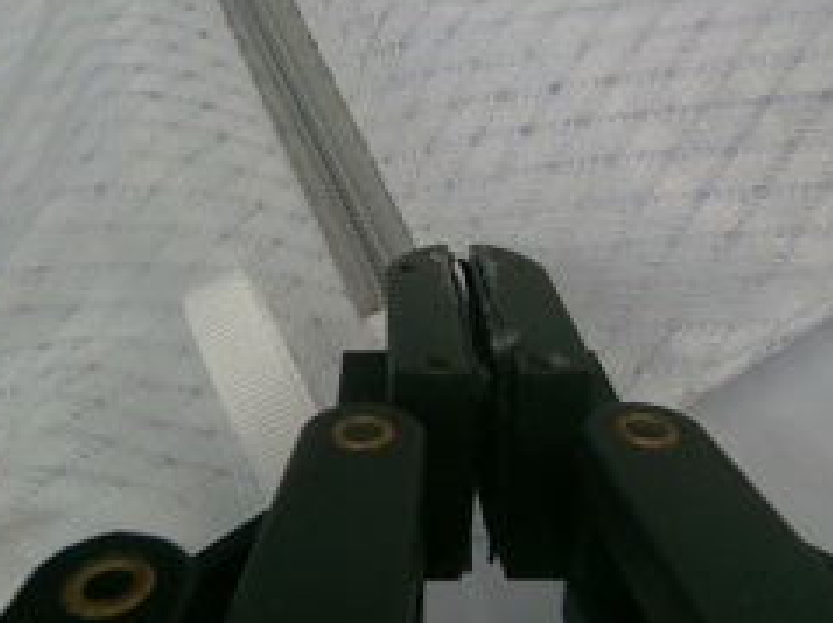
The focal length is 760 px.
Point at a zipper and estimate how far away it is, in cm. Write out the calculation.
Location: (288, 82)
Endpoints: (263, 95), (323, 68)
Apparent size = √((323 - 263)² + (95 - 68)²) = 66 px
Actual size ≈ 1.2 cm
Depth = focal length × actual size / apparent size = 760 × 1.2 / 66 = 13.8 cm
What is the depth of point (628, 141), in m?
0.114
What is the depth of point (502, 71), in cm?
12.9
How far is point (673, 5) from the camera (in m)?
0.126
